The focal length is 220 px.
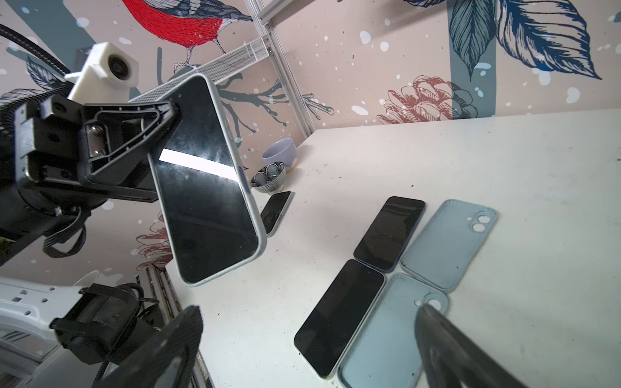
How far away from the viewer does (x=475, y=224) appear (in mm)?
325

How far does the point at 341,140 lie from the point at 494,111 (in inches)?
15.63

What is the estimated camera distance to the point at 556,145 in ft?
1.215

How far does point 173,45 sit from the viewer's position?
2.050ft

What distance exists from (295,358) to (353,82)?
0.698m

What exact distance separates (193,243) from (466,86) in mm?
636

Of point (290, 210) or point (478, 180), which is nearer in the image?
point (478, 180)

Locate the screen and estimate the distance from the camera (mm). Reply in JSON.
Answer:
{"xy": [204, 188], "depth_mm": 166}

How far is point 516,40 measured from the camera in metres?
0.422

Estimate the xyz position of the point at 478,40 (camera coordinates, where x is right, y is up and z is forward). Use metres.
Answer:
(0.355, 0.295, 0.456)

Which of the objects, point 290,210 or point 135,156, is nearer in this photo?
point 135,156

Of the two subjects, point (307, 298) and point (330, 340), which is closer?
point (330, 340)

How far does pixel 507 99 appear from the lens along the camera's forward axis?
1.565 ft

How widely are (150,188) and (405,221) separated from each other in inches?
14.21

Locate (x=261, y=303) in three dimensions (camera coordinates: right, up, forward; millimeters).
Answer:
(-85, -186, 385)

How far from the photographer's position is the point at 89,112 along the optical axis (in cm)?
18.0

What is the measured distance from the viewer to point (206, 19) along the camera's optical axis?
0.669 meters

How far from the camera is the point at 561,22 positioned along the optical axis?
37.5cm
